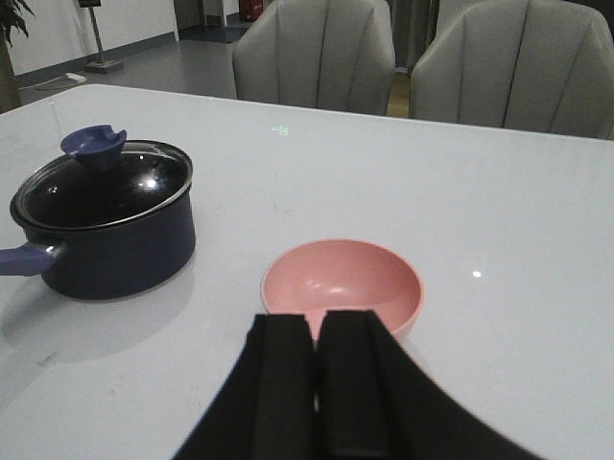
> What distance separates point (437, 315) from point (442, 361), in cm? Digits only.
5.5
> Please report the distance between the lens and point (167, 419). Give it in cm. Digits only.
35.1
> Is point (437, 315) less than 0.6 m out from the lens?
yes
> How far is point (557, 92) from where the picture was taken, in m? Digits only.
1.162
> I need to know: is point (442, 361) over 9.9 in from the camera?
yes
